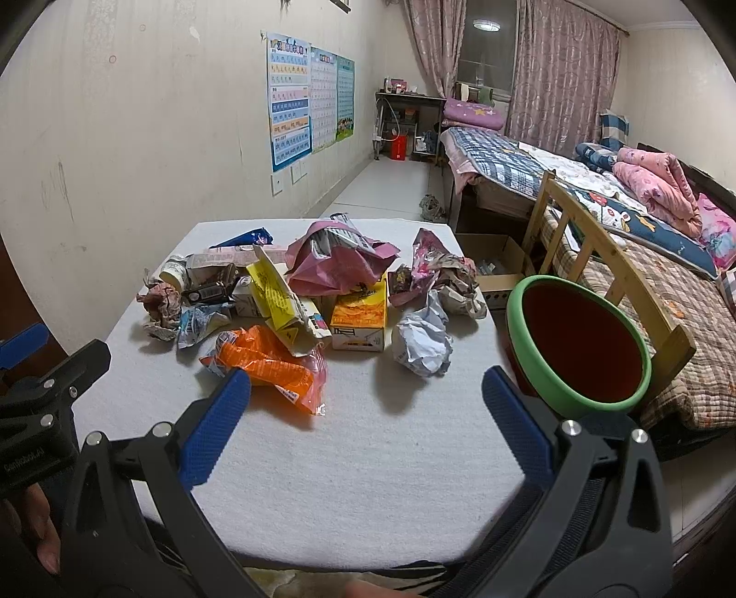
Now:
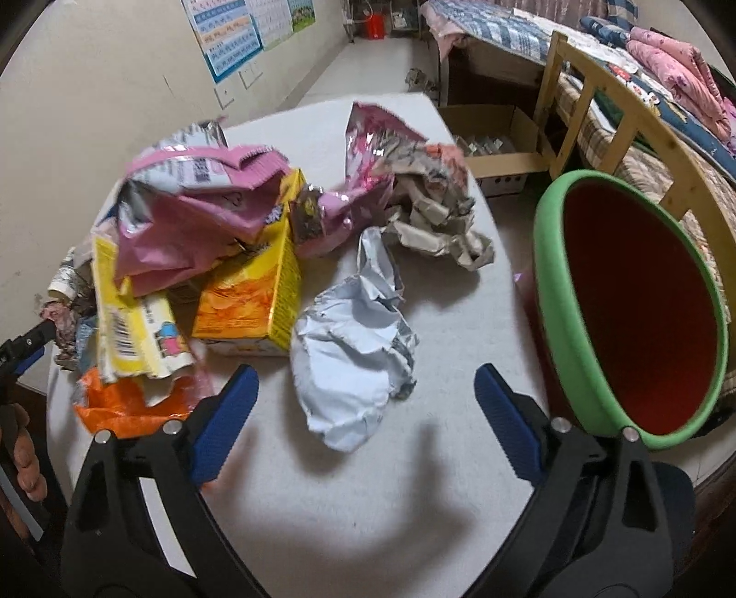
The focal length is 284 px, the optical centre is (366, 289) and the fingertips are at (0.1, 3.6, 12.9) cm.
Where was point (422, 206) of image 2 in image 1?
[456, 282]
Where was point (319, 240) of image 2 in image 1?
[403, 294]
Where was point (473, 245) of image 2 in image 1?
[476, 306]
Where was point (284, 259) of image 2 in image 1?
[386, 299]
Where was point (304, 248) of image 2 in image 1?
[393, 297]
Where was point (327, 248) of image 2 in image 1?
[401, 302]
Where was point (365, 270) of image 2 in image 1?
[432, 304]
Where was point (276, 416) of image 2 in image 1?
[369, 383]
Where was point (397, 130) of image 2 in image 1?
[437, 248]
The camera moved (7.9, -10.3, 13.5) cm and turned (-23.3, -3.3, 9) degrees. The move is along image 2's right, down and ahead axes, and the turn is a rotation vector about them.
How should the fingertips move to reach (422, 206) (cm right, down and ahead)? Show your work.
Match in image 1: (456, 282)
Lens distortion: small
Without the rotation = (456, 282) rotated by (23.3, 3.3, -9) degrees = (473, 139)
Disparity in y = 139 - 206 = -67 px
Pixels from centre = 139 - 289 = -150 px
Depth = (focal length × move down - pixels from centre × move ahead) / disparity = (284 × (-10.3) - (-150) × 13.5) / (-67) = (-2925.2 - (-2025)) / (-67) = -900.2 / (-67) = 13.4 cm
Right of the camera ≈ 2.8 cm
Down from the camera ≈ -4.0 cm
Offset = (right, down, depth) - fingertips = (2.8, -4.0, 13.4) - (0.1, 3.6, 12.9) = (2.7, -7.6, 0.5) cm
If I closed now, would that point be between the fingertips? no
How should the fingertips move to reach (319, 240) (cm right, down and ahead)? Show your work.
Match in image 1: (403, 294)
Lens distortion: small
Without the rotation = (403, 294) rotated by (23.3, 3.3, -9) degrees = (414, 164)
Disparity in x = 414 - 319 = 95 px
Pixels from centre = 414 - 366 = 48 px
Depth = (focal length × move right - pixels from centre × move ahead) / disparity = (284 × 7.9 - 48 × 13.5) / 95 = (2243.6 - 648) / 95 = 1595.6 / 95 = 16.8 cm
Right of the camera = (x - centre x) × depth / focal length = (319 - 366) × 16.8 / 284 = -2.8 cm
Down from the camera = (y - centre y) × depth / focal length = (240 - 289) × 16.8 / 284 = -2.9 cm
Offset = (right, down, depth) - fingertips = (-2.8, -2.9, 16.8) - (0.1, 3.6, 12.9) = (-2.9, -6.5, 3.9) cm
If I closed now, would that point be between the fingertips? no
